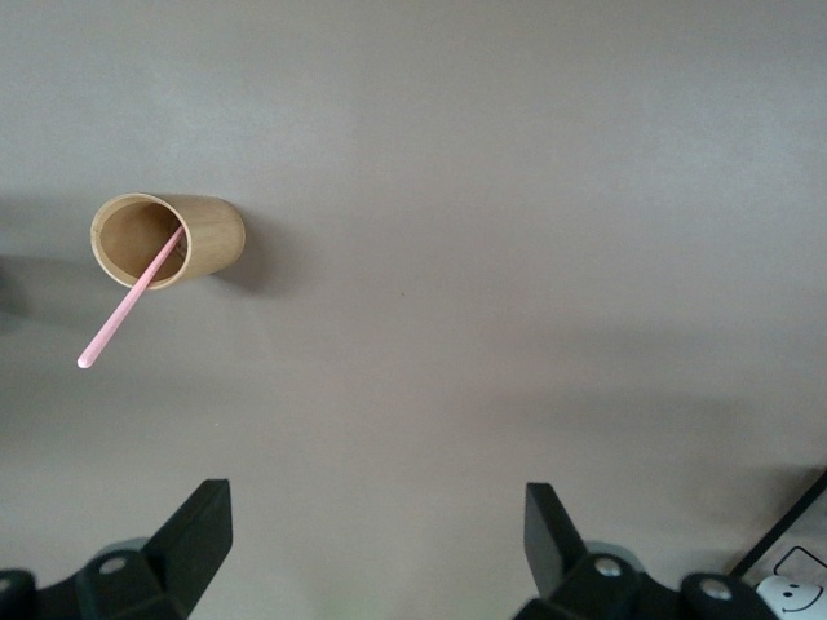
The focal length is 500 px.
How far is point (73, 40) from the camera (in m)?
0.49
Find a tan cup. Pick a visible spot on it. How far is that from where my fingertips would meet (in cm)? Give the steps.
Where the fingertips would meet: pixel (383, 494), depth ~ 16.4 cm
Tan cup: pixel (133, 225), depth ~ 45.0 cm
Ahead = object depth - fingertip depth = 45.0 - 16.4 = 28.6 cm
Right of the fingertips ~ -24.6 cm
Down from the fingertips ~ -13.8 cm
Straight-line distance = sqrt(ahead**2 + right**2 + down**2) = sqrt(28.6**2 + (-24.6)**2 + (-13.8)**2) = 40.2 cm
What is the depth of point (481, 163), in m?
0.51
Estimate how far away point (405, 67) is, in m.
0.49
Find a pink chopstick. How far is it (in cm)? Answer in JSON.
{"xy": [87, 358], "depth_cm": 34.4}
